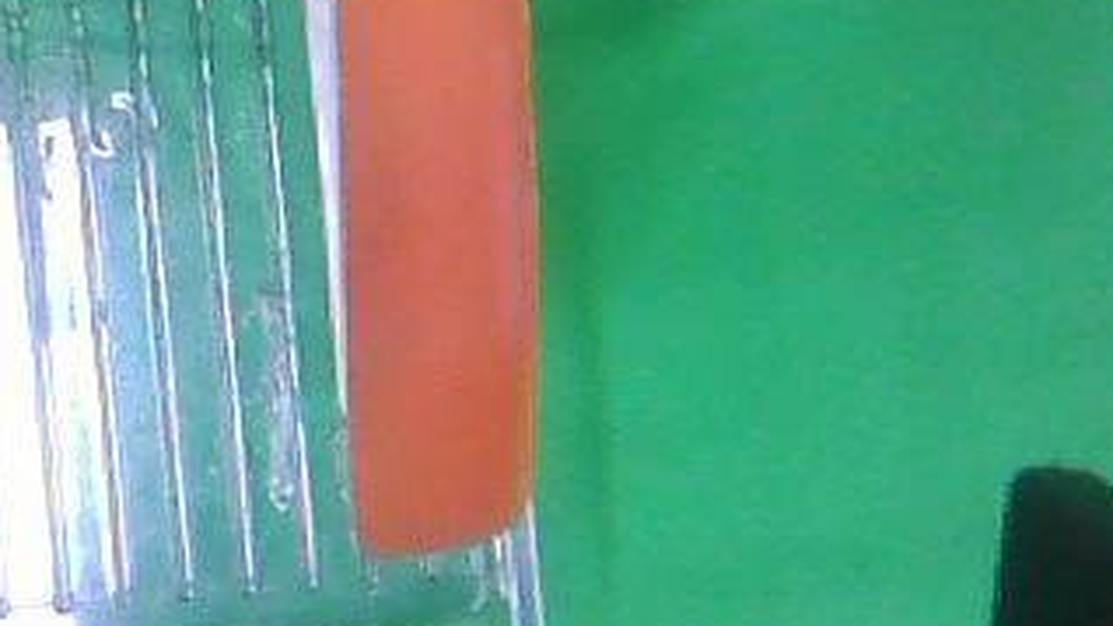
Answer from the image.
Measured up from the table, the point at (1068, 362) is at 0.0 centimetres.
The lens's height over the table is 31.0 centimetres.
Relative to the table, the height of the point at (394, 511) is 12.3 centimetres.
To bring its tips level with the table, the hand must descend 19.1 centimetres.
